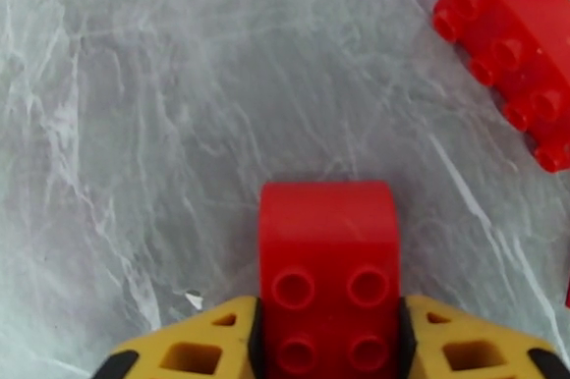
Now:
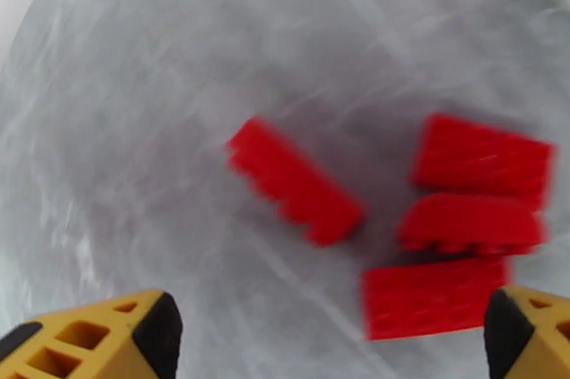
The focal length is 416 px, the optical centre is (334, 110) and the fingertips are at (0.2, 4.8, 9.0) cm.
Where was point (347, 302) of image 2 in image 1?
[547, 262]
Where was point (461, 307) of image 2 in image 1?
out of view
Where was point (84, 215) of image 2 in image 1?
[78, 59]
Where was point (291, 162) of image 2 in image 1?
out of view
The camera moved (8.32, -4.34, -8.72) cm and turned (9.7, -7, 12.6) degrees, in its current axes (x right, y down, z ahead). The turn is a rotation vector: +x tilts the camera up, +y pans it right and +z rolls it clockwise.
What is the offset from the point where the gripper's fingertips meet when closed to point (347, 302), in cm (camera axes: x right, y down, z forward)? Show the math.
Same point in image 1: (547, 262)
Lens distortion: too large to triangulate
Depth ~ 17.8 cm
Right of the camera ~ 0.6 cm
Down from the camera ~ 9.0 cm
Offset = (right, down, depth) - fingertips = (0.6, 9.0, 17.8) - (0.2, 4.8, 9.0) = (0.4, 4.2, 8.8) cm
Between the fingers? no
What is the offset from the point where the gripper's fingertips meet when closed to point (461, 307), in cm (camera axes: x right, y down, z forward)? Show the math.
Same point in image 1: out of view, so can't triangulate
Depth ~ 15.1 cm
Right of the camera ~ 5.3 cm
Down from the camera ~ 8.2 cm
Offset = (right, down, depth) - fingertips = (5.3, 8.2, 15.1) - (0.2, 4.8, 9.0) = (5.1, 3.4, 6.1) cm
Between the fingers? no
